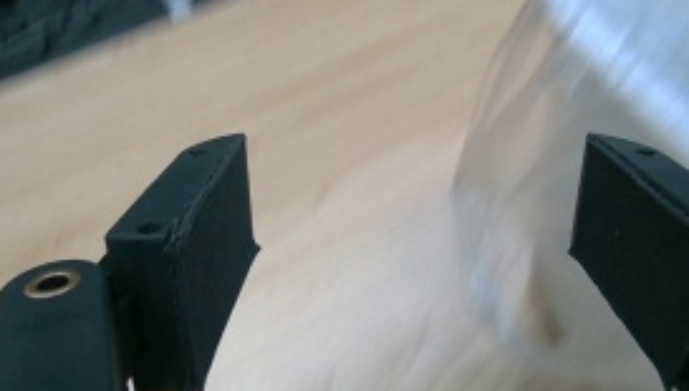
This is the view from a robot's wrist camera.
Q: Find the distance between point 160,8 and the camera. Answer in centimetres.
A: 174.1 cm.
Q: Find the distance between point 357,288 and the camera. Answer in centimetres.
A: 27.6 cm.
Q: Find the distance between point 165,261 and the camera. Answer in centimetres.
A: 7.2 cm.
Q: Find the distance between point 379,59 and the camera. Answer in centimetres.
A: 39.1 cm.
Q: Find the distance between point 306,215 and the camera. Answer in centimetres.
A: 30.9 cm.
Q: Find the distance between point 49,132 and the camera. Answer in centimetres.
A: 38.9 cm.
